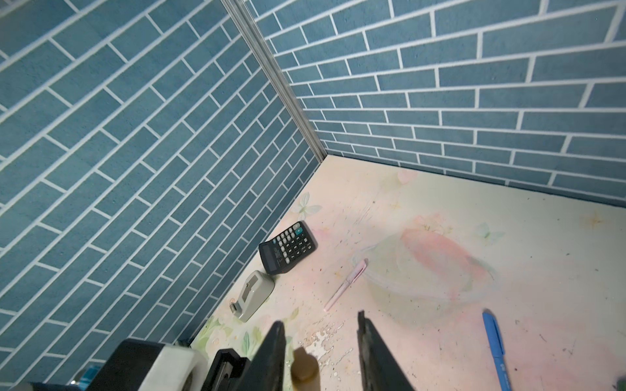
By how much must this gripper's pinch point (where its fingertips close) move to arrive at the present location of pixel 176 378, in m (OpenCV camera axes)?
(-0.071, 0.031, 0.016)

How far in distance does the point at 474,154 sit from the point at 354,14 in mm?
352

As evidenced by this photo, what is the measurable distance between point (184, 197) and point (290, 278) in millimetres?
339

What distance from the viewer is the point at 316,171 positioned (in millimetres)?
791

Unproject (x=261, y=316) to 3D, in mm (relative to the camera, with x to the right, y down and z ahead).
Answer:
(-146, 268, 565)

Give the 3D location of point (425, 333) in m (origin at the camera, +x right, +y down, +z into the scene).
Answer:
(0.190, 0.214, 0.391)

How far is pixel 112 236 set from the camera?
487 mm

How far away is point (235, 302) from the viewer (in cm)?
59.3

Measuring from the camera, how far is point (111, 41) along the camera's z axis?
0.415m

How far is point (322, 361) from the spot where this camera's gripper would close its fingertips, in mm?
425

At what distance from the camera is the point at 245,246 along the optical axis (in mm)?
735

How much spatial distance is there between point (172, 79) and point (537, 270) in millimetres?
794

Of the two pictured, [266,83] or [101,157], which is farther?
[266,83]

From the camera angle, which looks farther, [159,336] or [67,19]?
[159,336]

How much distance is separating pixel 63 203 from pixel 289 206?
55.7 centimetres

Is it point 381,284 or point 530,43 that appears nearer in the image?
point 530,43

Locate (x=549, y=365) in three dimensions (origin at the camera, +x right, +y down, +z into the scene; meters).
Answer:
(0.325, 0.211, 0.308)

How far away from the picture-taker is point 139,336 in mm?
574

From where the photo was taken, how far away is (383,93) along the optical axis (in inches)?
19.15

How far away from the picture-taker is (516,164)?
0.427m

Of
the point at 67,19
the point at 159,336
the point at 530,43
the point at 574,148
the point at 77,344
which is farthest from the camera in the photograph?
the point at 159,336

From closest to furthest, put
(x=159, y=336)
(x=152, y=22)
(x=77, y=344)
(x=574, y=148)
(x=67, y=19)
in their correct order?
1. (x=574, y=148)
2. (x=67, y=19)
3. (x=152, y=22)
4. (x=77, y=344)
5. (x=159, y=336)

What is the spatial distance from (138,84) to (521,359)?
817 millimetres

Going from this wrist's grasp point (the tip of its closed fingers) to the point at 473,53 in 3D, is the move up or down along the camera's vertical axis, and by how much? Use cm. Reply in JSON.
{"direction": "up", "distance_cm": 26.6}

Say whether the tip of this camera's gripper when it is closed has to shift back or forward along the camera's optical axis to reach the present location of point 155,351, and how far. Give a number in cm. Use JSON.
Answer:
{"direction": "forward", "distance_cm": 2.4}

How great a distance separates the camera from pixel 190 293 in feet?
2.104

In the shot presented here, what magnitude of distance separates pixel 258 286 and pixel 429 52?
0.587m
